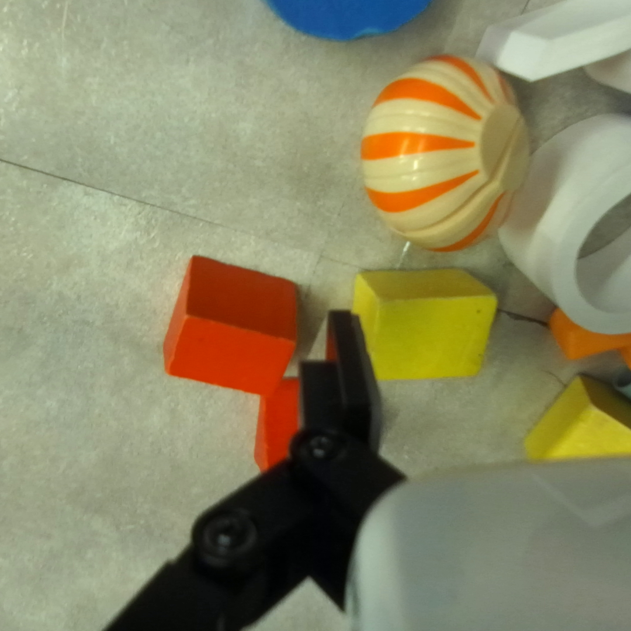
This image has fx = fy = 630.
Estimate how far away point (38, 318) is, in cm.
23.0
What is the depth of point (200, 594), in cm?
9.0
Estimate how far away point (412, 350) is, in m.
0.21
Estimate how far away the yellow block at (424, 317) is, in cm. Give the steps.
Physical span ≈ 3.8 cm
Opposite edges: (424, 270), (426, 378)
Span in pixels = √((426 - 424)² + (378 - 270)²) = 108 px
Distance from the camera = focal length · physical span / span in pixels = 630 · 3.8 / 108 = 22.2 cm
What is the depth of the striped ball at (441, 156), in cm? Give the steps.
Physical span ≈ 5.3 cm
Opposite edges: (414, 245), (473, 59)
Span in pixels = √((473 - 414)² + (245 - 59)²) = 195 px
Distance from the camera = focal length · physical span / span in pixels = 630 · 5.3 / 195 = 17.1 cm
